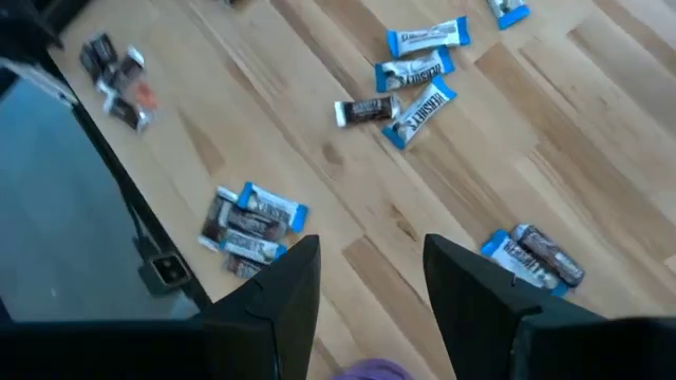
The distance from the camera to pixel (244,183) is 46 centimeters.
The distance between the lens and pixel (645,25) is 36 centimeters.
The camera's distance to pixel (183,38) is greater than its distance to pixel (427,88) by 9 centimeters.
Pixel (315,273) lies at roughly 9 centimeters from the camera.
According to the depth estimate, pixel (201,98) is 48 centimeters from the camera.
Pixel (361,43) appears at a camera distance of 43 centimeters.
